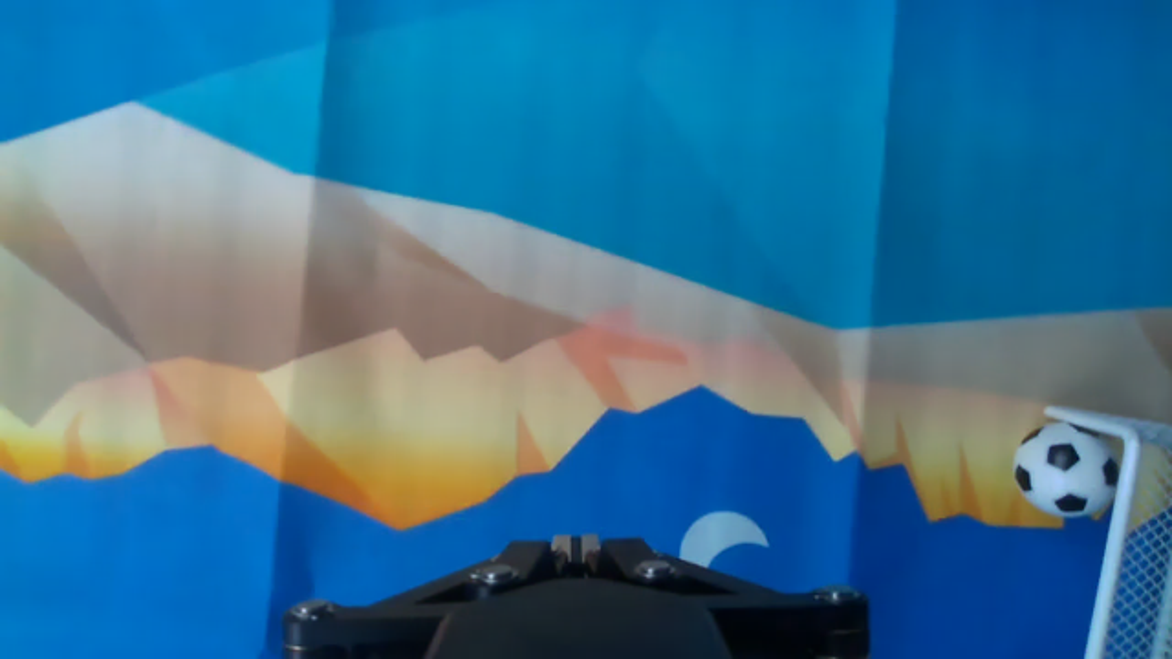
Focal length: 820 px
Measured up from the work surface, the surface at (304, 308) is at 0.0 centimeters.
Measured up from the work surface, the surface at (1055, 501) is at 2.6 centimeters.
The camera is 33.8 centimeters above the work surface.
